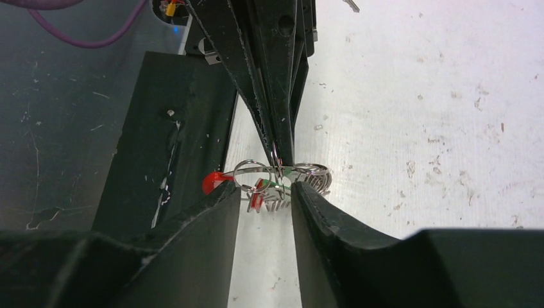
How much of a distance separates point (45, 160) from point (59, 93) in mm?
92

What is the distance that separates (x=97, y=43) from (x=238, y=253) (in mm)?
305

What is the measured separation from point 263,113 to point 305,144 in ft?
0.66

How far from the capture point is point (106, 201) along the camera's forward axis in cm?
32.5

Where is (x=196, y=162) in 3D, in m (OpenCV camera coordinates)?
(-0.089, 0.011, 0.340)

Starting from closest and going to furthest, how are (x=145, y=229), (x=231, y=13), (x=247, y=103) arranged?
(x=231, y=13), (x=247, y=103), (x=145, y=229)

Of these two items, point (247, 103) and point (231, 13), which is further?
point (247, 103)

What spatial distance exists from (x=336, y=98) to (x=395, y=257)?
0.35 m

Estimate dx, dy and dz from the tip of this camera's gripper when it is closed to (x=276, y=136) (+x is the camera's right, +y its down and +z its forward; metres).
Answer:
(0.007, -0.028, 0.011)

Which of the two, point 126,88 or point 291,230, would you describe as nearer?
point 291,230

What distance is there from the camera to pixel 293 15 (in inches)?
5.16

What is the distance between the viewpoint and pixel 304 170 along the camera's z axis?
182 millimetres

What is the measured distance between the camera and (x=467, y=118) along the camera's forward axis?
0.36 metres

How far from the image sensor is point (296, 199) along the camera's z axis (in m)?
0.12

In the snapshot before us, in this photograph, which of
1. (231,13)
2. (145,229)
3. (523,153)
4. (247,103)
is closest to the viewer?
(231,13)

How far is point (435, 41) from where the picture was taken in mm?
394

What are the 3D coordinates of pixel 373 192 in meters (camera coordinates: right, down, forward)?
(0.122, 0.047, 0.330)

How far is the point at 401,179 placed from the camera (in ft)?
1.10

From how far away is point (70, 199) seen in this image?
325 mm

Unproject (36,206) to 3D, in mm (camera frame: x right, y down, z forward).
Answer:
(-274, 62, 323)

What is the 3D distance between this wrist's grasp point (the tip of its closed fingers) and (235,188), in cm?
2.3

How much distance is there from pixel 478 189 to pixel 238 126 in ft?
0.99

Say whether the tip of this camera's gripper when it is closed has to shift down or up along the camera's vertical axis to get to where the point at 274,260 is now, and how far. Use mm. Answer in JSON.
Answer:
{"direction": "down", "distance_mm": 100}

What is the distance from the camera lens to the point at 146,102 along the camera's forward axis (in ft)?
1.19

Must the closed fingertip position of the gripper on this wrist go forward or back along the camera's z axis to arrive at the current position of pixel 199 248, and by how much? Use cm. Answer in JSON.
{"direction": "back", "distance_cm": 8.5}

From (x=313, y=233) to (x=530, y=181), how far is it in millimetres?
399

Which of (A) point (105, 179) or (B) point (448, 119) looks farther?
(B) point (448, 119)
